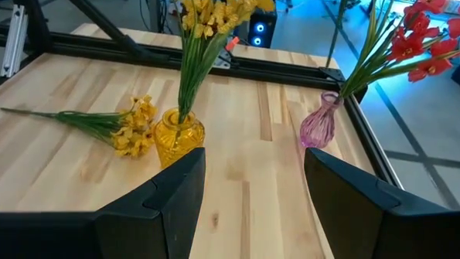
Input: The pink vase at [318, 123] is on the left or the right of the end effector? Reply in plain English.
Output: Measured against the claw, the pink vase at [318, 123] lies right.
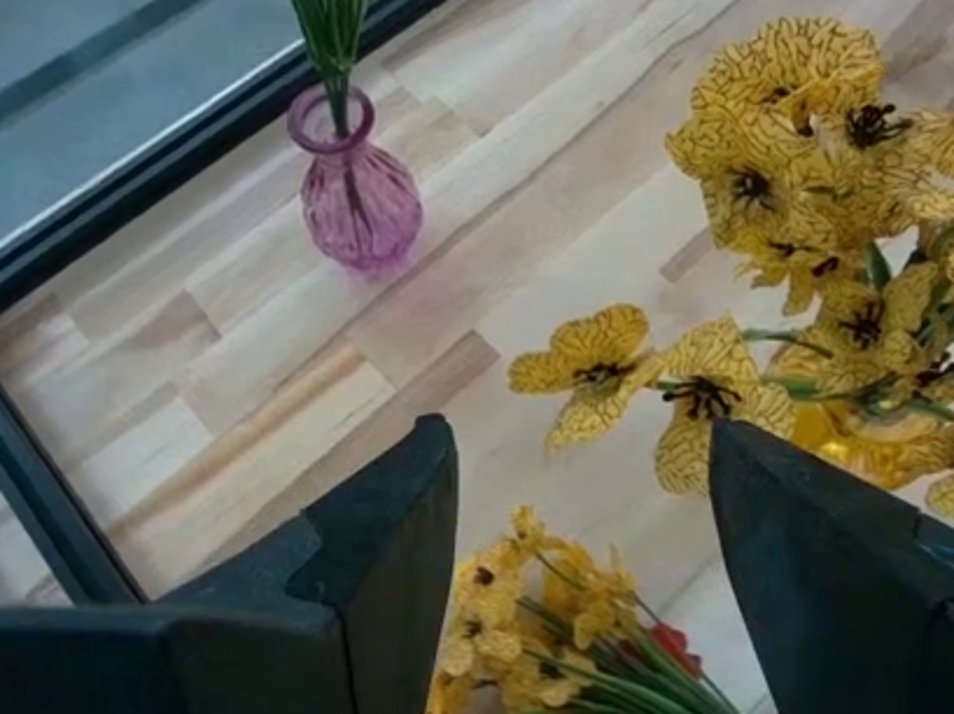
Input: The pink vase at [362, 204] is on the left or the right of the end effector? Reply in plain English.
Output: Measured against the claw, the pink vase at [362, 204] lies left.
